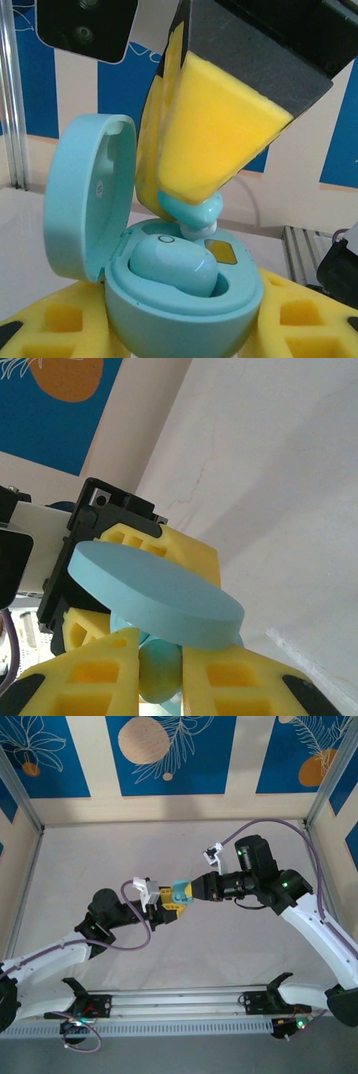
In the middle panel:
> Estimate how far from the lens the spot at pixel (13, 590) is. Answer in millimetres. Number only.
134
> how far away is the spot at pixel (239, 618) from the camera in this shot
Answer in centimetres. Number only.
7.7
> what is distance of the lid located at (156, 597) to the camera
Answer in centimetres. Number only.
7.1
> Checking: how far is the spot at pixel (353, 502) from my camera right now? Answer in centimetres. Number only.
36.0
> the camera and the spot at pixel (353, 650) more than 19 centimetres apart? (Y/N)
Y
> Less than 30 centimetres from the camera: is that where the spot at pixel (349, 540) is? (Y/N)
N
